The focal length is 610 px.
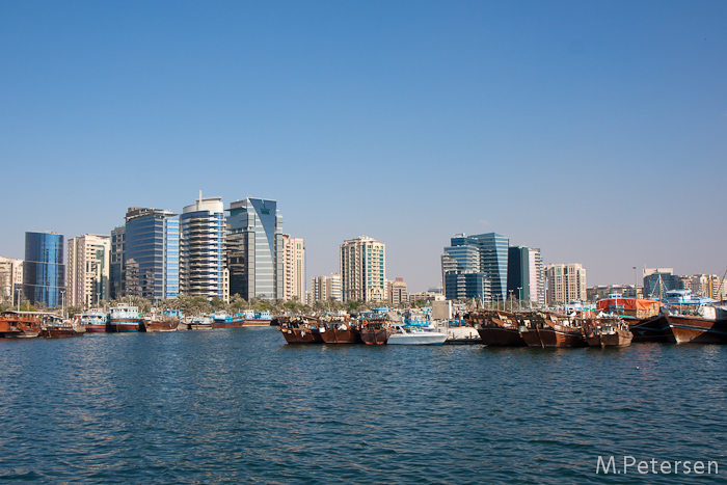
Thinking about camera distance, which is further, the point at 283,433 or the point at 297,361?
the point at 297,361

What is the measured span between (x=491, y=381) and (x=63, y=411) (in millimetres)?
30596

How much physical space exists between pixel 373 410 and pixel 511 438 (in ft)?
33.9

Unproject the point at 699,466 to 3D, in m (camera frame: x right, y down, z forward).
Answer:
(13.44, 8.97, 24.27)

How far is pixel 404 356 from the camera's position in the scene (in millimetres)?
71438

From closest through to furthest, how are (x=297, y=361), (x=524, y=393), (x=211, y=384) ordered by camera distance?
(x=524, y=393) < (x=211, y=384) < (x=297, y=361)

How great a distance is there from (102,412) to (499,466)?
82.5 feet

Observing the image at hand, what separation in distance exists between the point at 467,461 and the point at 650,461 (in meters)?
7.48

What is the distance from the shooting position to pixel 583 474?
23.7 metres

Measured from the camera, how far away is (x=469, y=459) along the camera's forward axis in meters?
26.0

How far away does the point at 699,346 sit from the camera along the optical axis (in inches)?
2980

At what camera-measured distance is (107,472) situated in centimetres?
2508

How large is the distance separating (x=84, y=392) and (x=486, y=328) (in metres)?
49.8

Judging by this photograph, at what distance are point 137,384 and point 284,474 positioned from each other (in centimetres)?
3024

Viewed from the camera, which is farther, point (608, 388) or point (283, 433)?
point (608, 388)

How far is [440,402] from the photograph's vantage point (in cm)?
3966

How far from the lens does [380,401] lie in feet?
133

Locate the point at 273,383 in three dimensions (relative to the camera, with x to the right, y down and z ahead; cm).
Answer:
(-745, 1171, 5028)

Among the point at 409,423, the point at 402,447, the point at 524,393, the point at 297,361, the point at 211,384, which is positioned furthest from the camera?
the point at 297,361

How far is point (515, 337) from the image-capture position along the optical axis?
76375 millimetres

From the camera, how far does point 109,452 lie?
28141 mm

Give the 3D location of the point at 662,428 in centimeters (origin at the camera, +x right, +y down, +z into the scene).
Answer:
(1511, 941, 3070)
